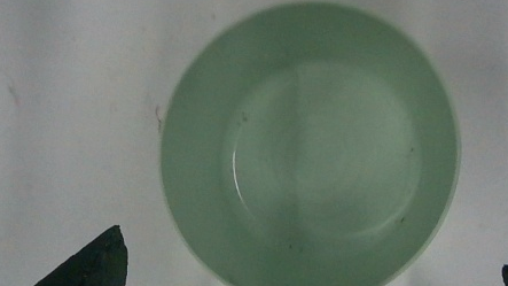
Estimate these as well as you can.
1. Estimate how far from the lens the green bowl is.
Around 8.7in
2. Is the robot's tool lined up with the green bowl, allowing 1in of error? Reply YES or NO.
NO
